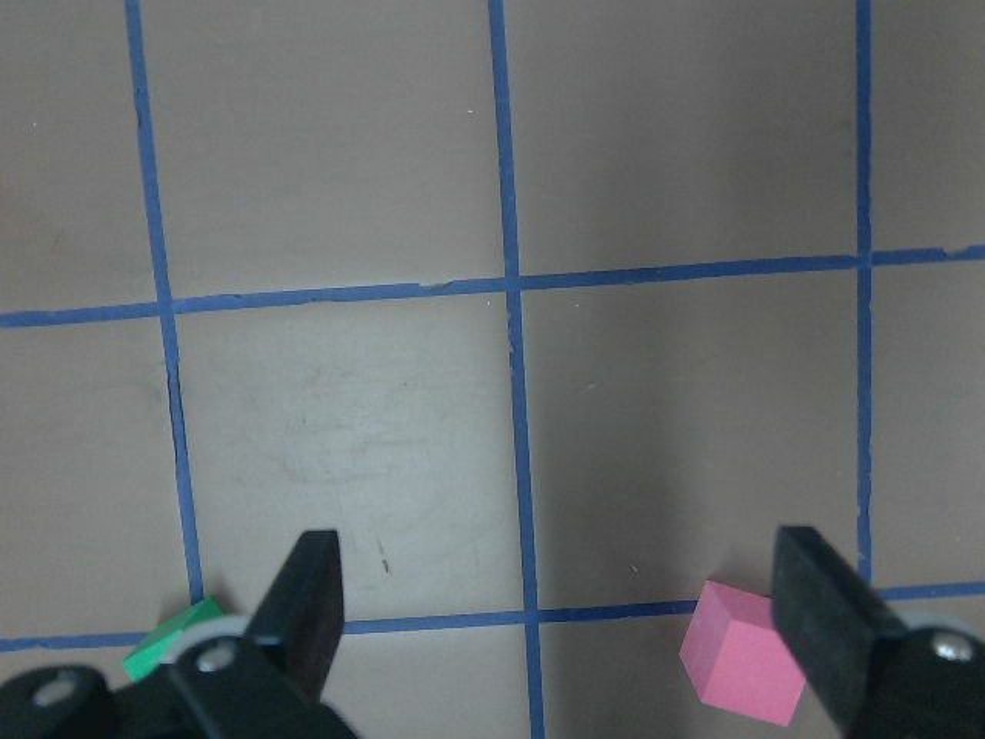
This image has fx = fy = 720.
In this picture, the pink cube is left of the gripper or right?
Right.
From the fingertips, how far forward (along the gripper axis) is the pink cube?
10.3 inches.
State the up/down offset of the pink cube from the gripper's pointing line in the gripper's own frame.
Down: 8.1 inches.
